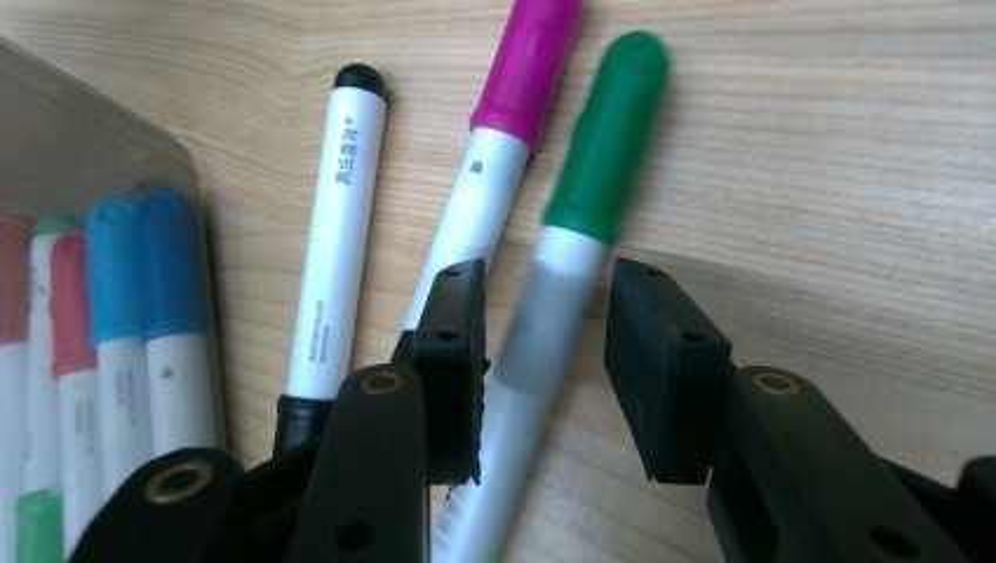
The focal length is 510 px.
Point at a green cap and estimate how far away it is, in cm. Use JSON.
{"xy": [616, 120], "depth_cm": 10.9}
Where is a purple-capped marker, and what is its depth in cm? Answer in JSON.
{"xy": [529, 57], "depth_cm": 11.9}
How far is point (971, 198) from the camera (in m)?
0.095
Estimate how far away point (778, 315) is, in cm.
10.4
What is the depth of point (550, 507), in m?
0.113
